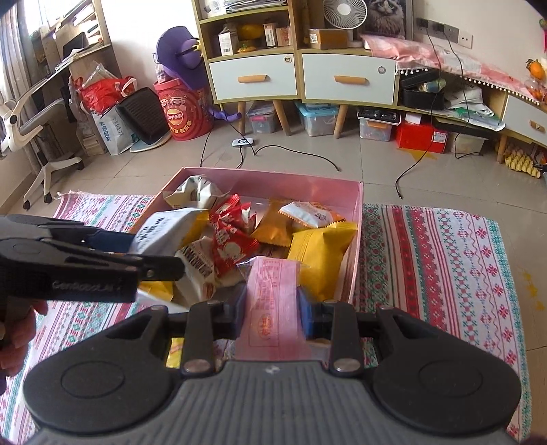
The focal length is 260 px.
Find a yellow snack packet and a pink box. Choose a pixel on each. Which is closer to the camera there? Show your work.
Yellow snack packet: pixel (320, 249), depth ~ 20.9 cm
Pink box: pixel (342, 195), depth ~ 29.8 cm
Comparison: 20.9 < 29.8
Closer to the camera: yellow snack packet
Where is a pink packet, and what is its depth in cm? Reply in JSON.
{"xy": [272, 335], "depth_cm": 11.5}
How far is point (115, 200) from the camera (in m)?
0.390
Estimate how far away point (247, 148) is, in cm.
107.3
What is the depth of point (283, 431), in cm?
3.7
